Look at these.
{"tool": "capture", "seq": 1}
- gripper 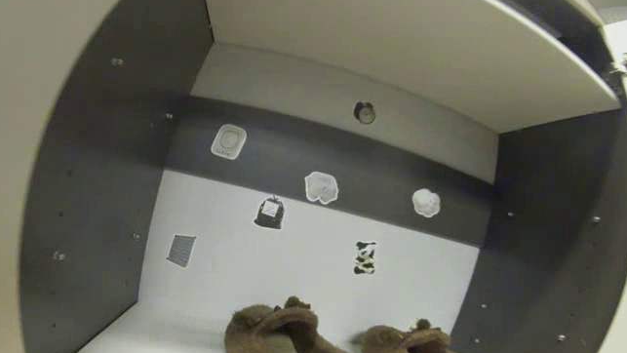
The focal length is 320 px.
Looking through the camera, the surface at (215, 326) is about 34.1 cm away.
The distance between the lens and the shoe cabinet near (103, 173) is 20.8 cm.
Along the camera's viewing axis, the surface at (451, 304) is 41.1 cm out.
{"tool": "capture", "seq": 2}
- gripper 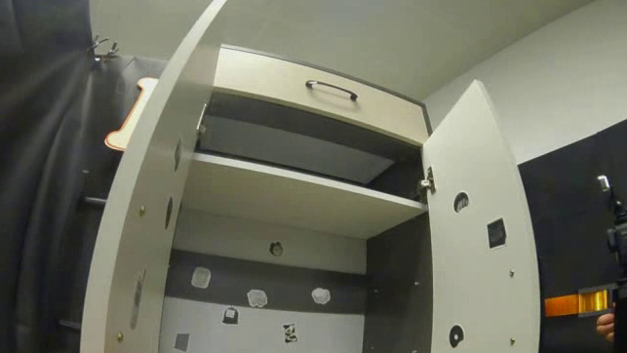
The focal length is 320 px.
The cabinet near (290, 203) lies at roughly 62.9 cm from the camera.
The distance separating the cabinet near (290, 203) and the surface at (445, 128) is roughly 36.9 cm.
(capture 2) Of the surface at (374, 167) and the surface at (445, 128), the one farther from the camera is the surface at (374, 167).
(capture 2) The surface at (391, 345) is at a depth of 54.6 cm.
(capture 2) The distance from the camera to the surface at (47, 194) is 56.8 cm.
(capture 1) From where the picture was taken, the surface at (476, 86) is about 36.9 cm away.
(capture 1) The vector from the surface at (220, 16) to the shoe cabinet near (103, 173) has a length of 27.2 cm.
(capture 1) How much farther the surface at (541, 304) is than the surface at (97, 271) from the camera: 5.4 cm.
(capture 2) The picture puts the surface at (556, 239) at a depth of 88.5 cm.
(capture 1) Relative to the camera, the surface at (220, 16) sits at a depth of 34.2 cm.
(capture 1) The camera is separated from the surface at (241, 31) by 38.0 cm.
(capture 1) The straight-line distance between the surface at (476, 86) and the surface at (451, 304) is 36.5 cm.
